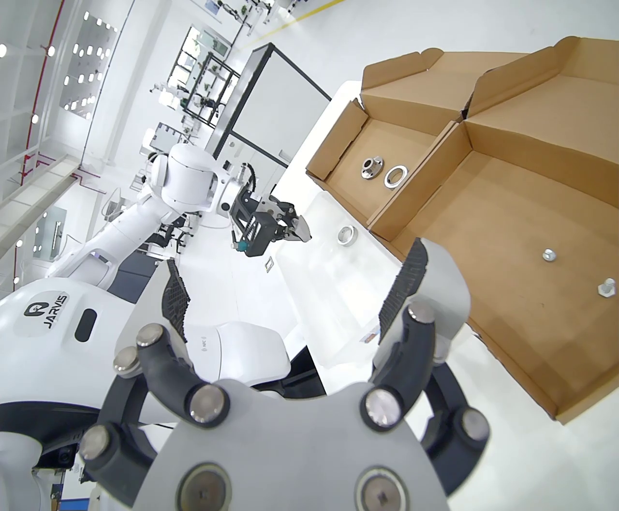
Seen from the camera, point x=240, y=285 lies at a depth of 2.588 m.
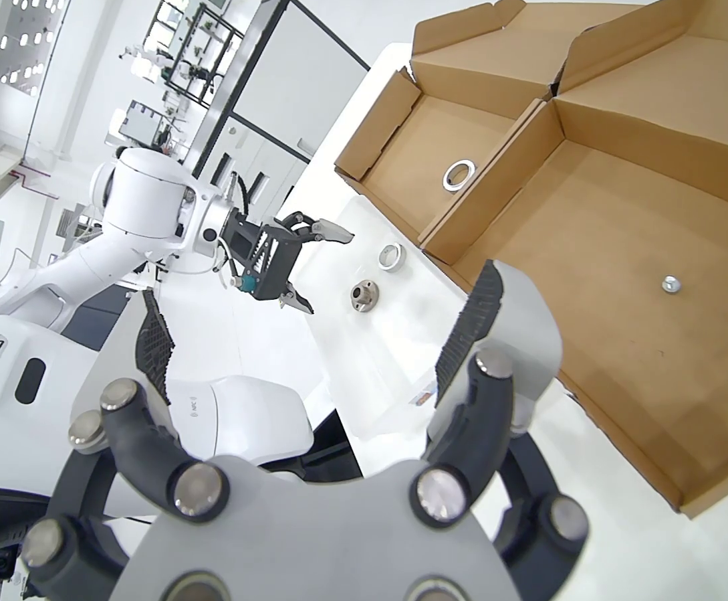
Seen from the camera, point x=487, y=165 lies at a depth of 0.379 m.
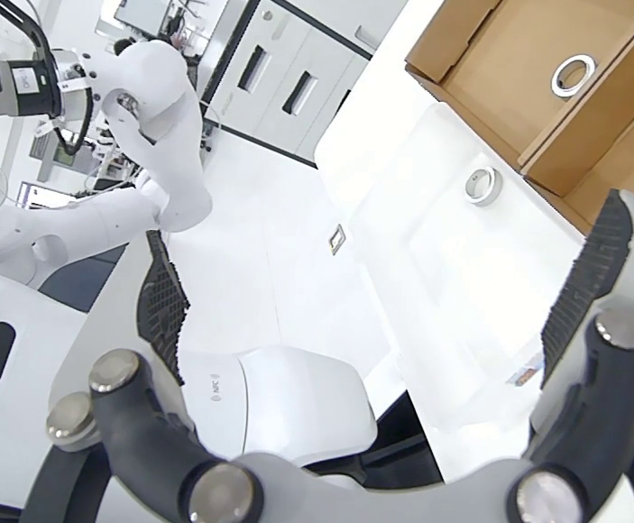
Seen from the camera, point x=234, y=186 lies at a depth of 4.094 m.
